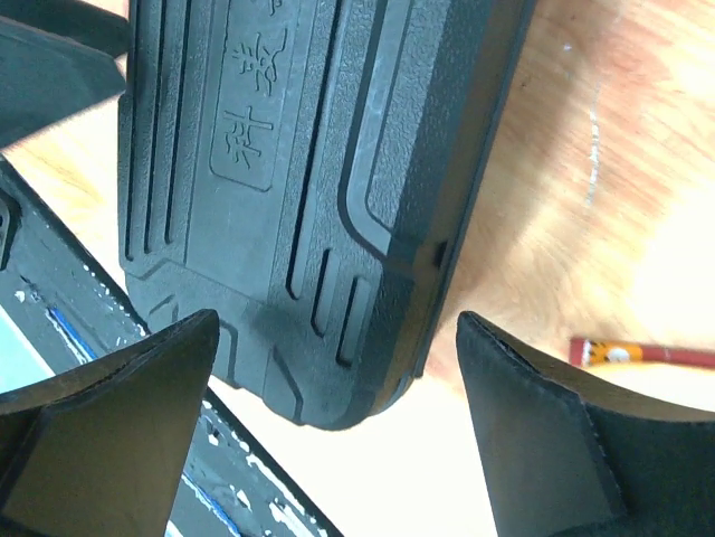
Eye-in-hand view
Operator: Camera distance of pixel (587, 357)? Round it.
Robot: I'd say 16 centimeters.
Operator: Given pixel (24, 417) and pixel (488, 242), return the one closer to the camera.
Robot: It's pixel (24, 417).
Operator: Does pixel (592, 316) fall at a range of less than 10 centimeters from the camera?
Robot: nope
Operator: Range to pixel (515, 192)? Round it.
Robot: Depth: 17 centimeters.
Operator: Looking at this photo, what's the depth of pixel (368, 458)? Round it.
Robot: Looks like 23 centimeters.
Operator: Find the distance between pixel (630, 309) and the camera. Round it.
Robot: Depth: 16 centimeters.
Operator: Pixel (587, 357) to pixel (488, 242), how far? Round it.
Robot: It's about 6 centimeters.
